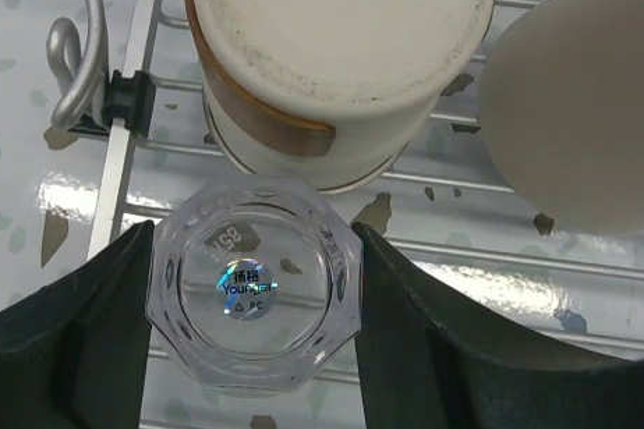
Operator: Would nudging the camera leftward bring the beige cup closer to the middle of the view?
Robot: No.
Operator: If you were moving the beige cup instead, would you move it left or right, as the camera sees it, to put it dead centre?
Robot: Left.
